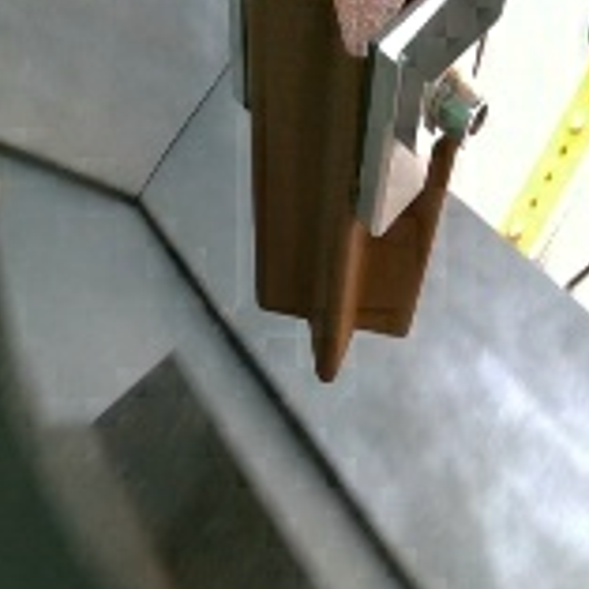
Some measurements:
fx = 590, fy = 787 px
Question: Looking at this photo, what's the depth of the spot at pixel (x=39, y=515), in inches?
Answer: 4.9 in.

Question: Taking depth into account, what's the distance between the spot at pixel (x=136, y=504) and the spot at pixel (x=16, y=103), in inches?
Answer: 10.1 in.

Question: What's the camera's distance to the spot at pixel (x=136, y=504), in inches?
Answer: 8.6 in.

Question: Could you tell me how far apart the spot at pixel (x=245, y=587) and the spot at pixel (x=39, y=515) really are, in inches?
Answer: 3.7 in.

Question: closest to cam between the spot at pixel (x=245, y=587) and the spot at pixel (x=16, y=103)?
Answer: The spot at pixel (x=245, y=587).

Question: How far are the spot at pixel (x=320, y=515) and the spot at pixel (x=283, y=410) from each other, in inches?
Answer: 2.6 in.

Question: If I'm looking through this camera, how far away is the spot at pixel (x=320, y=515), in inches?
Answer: 12.5 in.

